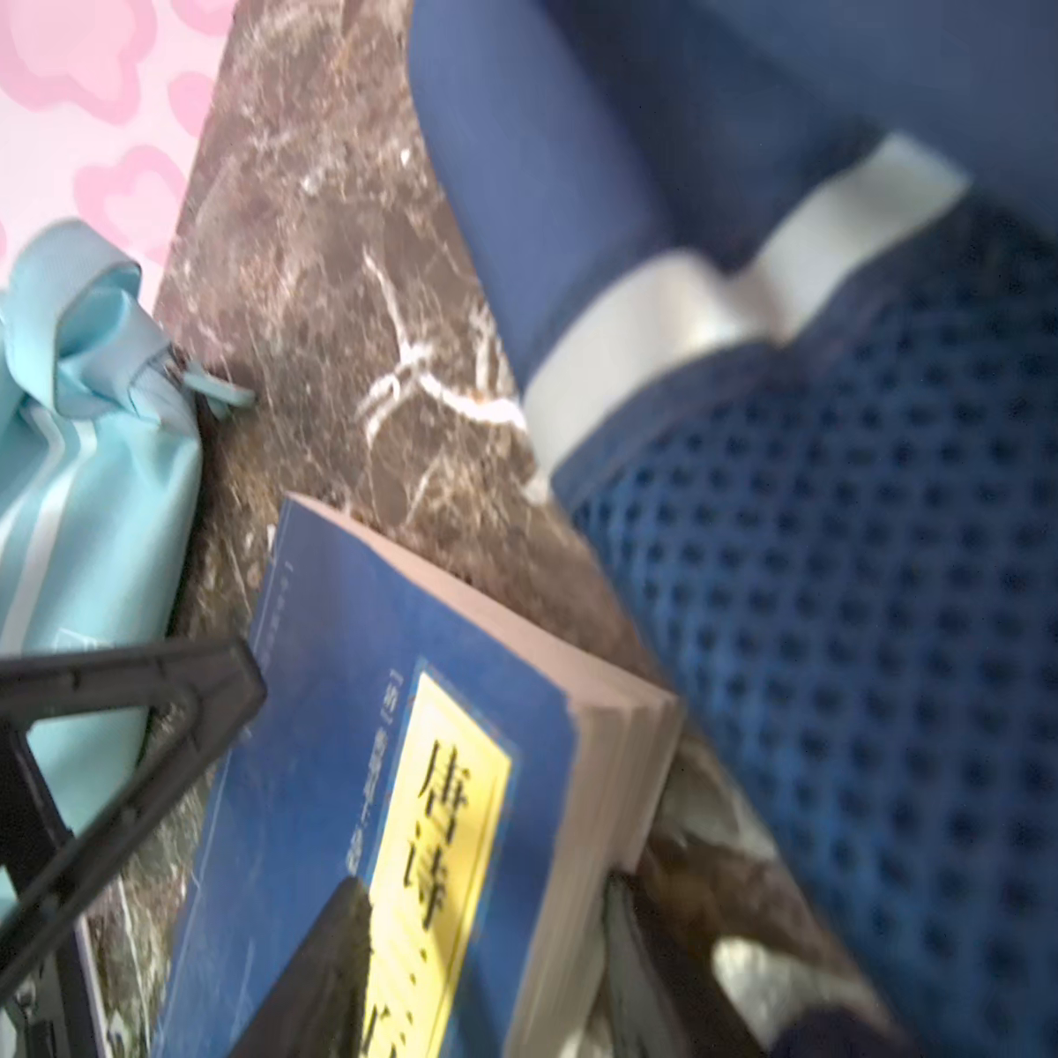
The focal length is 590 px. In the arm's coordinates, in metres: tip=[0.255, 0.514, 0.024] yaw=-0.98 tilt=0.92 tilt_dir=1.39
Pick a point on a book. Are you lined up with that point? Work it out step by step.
Book: pixel (451, 758)
Spot straight below the gripper: (477, 868)
Gap right in the image ~ -0.006 m
Gap up in the image ~ 0.015 m
Image right, in the arm's axes = (cos(yaw), sin(yaw)) = (cos(-0.98), sin(-0.98)) = (0.557, -0.830)
Image up, in the arm's axes = (-sin(yaw), cos(yaw)) = (0.830, 0.557)
Move = gap right * image right + gap up * image up = -0.006 * (0.557, -0.830) + 0.015 * (0.830, 0.557) = (0.009, 0.013) m
Goal = tip + move = (0.255, 0.514) + (0.009, 0.013) = (0.264, 0.527) m
Length of the move = sqrt(0.009**2 + 0.013**2) = 0.016 m
Lined up (within 0.02 m)? 0.016 < 0.02, so yes
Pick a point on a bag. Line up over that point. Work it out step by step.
Bag: pixel (34, 523)
Spot straight below the gripper: (477, 868)
Gap right in the image ~ -0.198 m
Gap up in the image ~ 0.067 m
Image right, in the arm's axes = (cos(yaw), sin(yaw)) = (cos(-0.98), sin(-0.98)) = (0.557, -0.830)
Image up, in the arm's axes = (-sin(yaw), cos(yaw)) = (0.830, 0.557)
Move = gap right * image right + gap up * image up = -0.198 * (0.557, -0.830) + 0.067 * (0.830, 0.557) = (-0.055, 0.202) m
Goal = tip + move = (0.255, 0.514) + (-0.055, 0.202) = (0.200, 0.716) m
Length of the move = sqrt((-0.055)**2 + 0.202**2) = 0.209 m
Lined up to begin with (within 0.02 m)? 0.209 >= 0.02, so no
